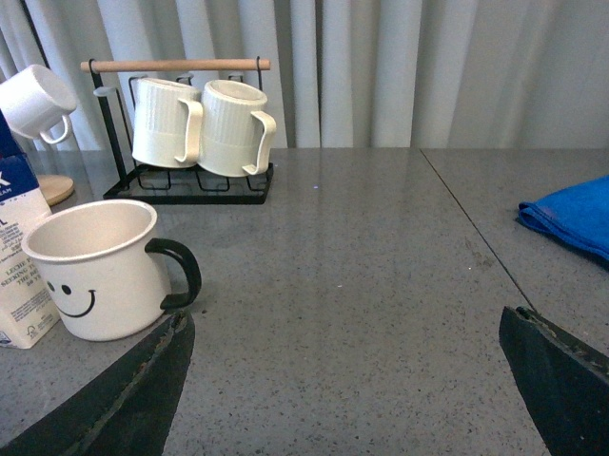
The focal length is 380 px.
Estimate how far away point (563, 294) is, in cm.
34.5
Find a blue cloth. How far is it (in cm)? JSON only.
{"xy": [571, 218], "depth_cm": 42.6}
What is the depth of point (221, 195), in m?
0.54
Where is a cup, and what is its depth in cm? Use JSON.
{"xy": [96, 272], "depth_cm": 26.4}
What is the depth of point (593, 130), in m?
0.72
